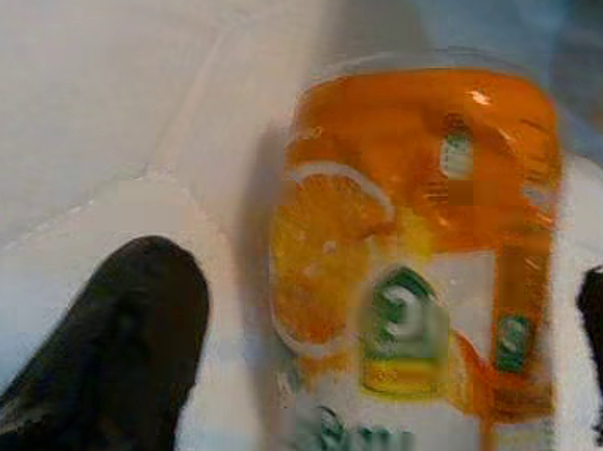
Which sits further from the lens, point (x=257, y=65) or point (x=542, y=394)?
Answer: point (x=257, y=65)
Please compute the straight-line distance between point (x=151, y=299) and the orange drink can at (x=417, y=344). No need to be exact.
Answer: roughly 48 mm
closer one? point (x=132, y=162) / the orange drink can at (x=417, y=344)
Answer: the orange drink can at (x=417, y=344)
